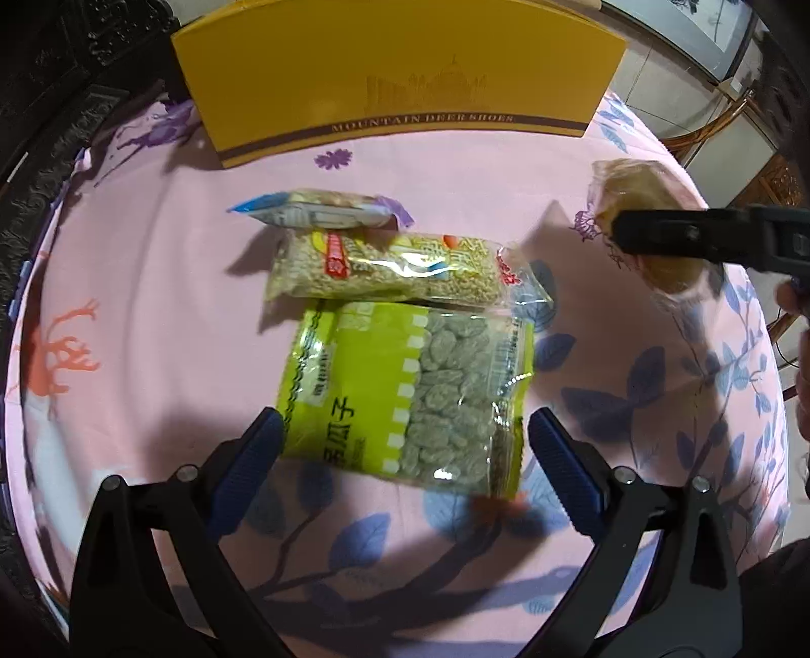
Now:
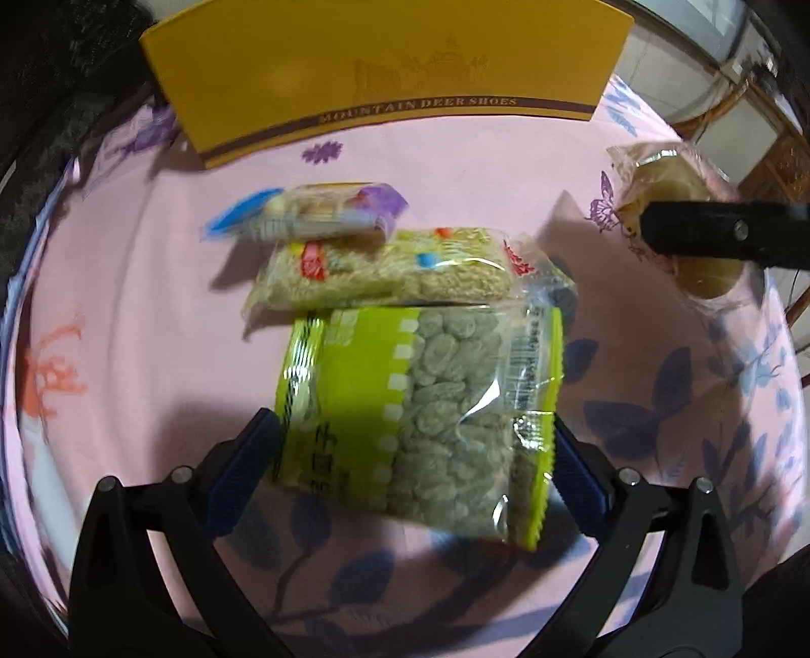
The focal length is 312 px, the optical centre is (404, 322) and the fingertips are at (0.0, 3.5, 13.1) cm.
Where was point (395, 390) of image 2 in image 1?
[408, 372]
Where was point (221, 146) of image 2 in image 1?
[240, 146]
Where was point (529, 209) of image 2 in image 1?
[522, 215]
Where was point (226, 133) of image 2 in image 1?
[245, 134]
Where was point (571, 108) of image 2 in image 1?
[565, 125]
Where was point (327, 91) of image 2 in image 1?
[340, 102]
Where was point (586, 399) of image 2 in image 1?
[564, 386]
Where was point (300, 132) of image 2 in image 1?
[314, 139]
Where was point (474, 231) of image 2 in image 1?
[475, 243]
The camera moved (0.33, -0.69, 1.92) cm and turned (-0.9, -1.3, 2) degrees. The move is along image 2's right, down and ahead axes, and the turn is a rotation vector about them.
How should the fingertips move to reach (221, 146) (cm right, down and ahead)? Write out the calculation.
Same point in image 1: (240, 146)
Lens distortion: too large to triangulate
Depth by eye ≈ 15.9 cm
Right of the camera ≈ -12.4 cm
Down from the camera ≈ -11.9 cm
Offset = (right, down, depth) − fingertips = (-12.4, -11.9, 15.9) − (0.0, 3.5, 13.1) = (-12.4, -15.4, 2.8) cm
Would closing now pinch that exact spot? no
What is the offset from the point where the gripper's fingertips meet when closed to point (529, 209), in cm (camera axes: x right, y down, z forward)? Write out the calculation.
Same point in image 1: (522, 215)
Lens distortion: too large to triangulate
Depth by eye ≈ 15.5 cm
Right of the camera ≈ 6.9 cm
Down from the camera ≈ -6.2 cm
Offset = (right, down, depth) − fingertips = (6.9, -6.2, 15.5) − (0.0, 3.5, 13.1) = (6.9, -9.7, 2.4) cm
Would closing now pinch that exact spot? no
